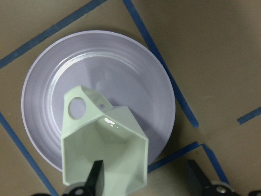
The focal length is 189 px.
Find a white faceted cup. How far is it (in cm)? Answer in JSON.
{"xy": [118, 151], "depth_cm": 25.2}
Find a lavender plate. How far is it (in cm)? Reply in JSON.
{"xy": [122, 73], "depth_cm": 25.6}
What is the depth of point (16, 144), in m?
0.279
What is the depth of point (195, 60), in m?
0.255
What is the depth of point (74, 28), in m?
0.250
